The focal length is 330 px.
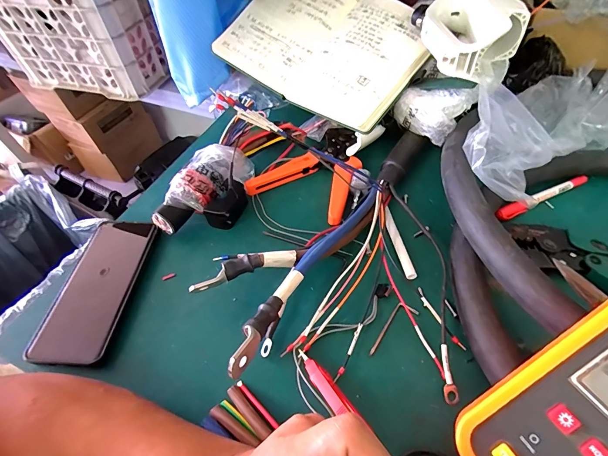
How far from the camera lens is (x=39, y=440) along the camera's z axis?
0.21 meters

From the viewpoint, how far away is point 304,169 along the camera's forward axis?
440 millimetres

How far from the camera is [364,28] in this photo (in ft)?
1.54

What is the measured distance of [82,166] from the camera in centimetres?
147.8

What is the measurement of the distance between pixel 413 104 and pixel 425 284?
23.7 centimetres

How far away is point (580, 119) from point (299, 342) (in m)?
0.47

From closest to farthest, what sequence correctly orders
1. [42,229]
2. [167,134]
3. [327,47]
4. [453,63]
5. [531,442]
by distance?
[531,442]
[453,63]
[327,47]
[42,229]
[167,134]

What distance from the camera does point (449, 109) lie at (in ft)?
1.40

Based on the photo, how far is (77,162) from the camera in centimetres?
144.3

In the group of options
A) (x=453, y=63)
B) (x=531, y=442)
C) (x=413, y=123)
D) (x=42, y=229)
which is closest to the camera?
(x=531, y=442)

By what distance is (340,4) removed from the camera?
500 mm

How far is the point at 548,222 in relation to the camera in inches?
14.68

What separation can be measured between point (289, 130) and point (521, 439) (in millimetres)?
401

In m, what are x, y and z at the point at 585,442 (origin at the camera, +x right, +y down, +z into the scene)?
(0.157, 0.119, 0.184)

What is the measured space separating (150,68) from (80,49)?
135 mm

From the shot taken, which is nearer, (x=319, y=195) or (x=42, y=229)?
(x=319, y=195)

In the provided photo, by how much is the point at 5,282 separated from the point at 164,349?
2.706 ft

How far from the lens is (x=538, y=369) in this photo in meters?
0.20

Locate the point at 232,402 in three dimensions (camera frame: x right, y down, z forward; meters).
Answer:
(-0.060, 0.146, 0.276)

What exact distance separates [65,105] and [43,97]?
77mm

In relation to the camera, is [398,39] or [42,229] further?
[42,229]

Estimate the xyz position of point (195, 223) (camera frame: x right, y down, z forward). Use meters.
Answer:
(-0.130, -0.005, 0.395)
